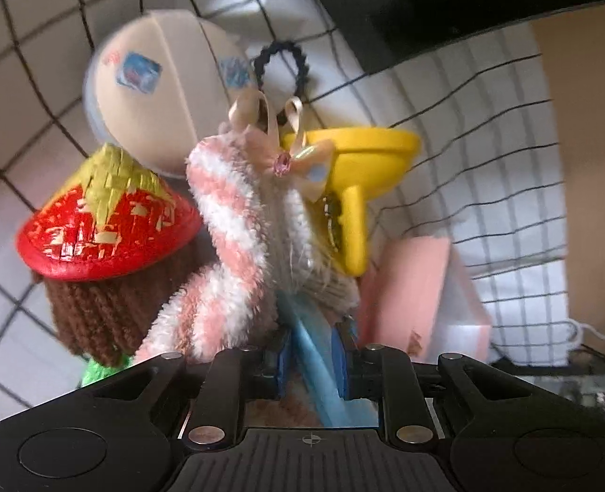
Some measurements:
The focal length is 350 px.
Please report the distance between the lens and the surface at (446, 220).
A: 81 mm
B: 720 mm
C: 348 mm
D: 168 mm
C: 348 mm
Find the depth of the surface at (586, 129).
A: 112 mm
B: 52 mm
C: 244 mm
C: 244 mm
Is it the surface at (549, 368) or the surface at (584, 260) that's closer to the camera?
A: the surface at (549, 368)
B: the surface at (584, 260)
B: the surface at (584, 260)
